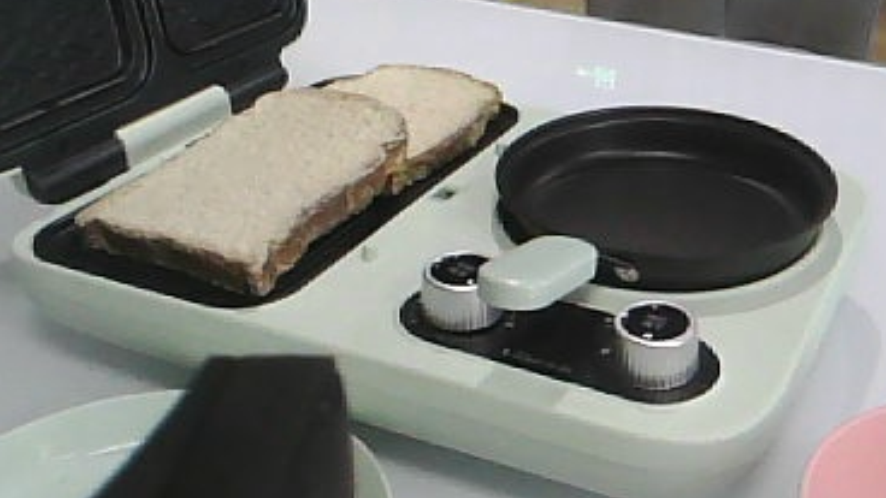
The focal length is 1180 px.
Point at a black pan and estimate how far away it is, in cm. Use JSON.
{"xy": [692, 198], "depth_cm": 58.9}
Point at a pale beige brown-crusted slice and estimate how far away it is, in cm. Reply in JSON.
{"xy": [232, 210], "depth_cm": 51.8}
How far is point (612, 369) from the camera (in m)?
0.446
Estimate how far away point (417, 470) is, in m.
0.479
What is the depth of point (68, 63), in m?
0.579
